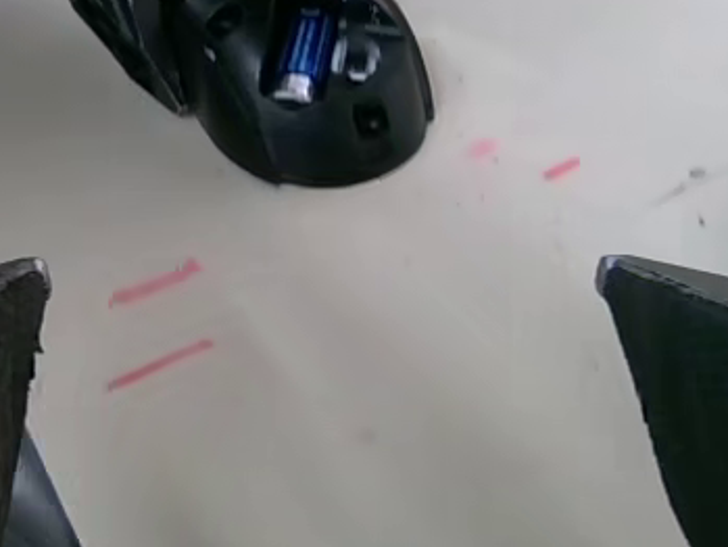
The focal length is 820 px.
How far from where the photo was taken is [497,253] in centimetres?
20.0

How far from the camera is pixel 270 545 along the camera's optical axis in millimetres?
147

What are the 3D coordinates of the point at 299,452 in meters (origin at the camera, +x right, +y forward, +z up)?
(-0.013, 0.160, -0.034)

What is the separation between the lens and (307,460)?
15.9 centimetres

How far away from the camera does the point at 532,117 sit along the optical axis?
23.7 centimetres

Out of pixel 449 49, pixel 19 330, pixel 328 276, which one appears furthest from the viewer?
pixel 449 49

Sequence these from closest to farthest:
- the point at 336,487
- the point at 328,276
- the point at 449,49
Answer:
the point at 336,487, the point at 328,276, the point at 449,49

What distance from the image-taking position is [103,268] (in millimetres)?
191

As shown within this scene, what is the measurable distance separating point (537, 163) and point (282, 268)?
0.076 meters

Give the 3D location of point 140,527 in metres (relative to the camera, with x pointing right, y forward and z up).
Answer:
(-0.040, 0.147, -0.046)

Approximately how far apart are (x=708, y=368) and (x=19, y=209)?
0.171 metres

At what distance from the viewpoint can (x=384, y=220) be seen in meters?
0.207

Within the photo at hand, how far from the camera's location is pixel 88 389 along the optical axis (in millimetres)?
167

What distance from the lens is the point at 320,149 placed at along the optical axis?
204 millimetres

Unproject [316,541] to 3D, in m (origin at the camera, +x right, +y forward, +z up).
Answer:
(-0.009, 0.148, -0.047)

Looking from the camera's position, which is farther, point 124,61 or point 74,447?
point 124,61

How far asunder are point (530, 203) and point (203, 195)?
0.272ft

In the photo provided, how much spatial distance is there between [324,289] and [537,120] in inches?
3.41

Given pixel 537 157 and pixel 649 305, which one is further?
pixel 537 157

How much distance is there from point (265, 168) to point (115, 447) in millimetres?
82

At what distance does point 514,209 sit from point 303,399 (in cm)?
7.7

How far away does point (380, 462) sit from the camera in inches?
6.28

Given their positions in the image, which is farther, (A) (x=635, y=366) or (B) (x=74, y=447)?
(B) (x=74, y=447)
